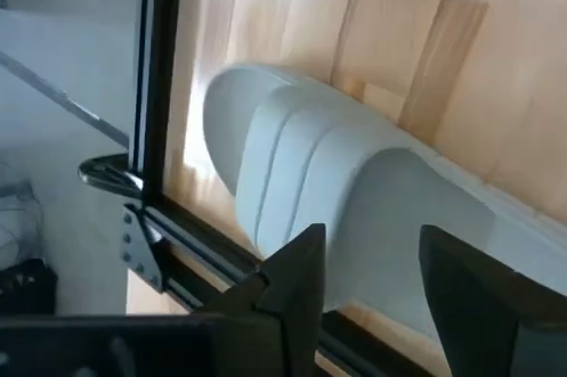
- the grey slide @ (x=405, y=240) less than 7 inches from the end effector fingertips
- Yes
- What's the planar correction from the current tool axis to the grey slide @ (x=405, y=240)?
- 0.9 inches to the right, 1.7 inches down
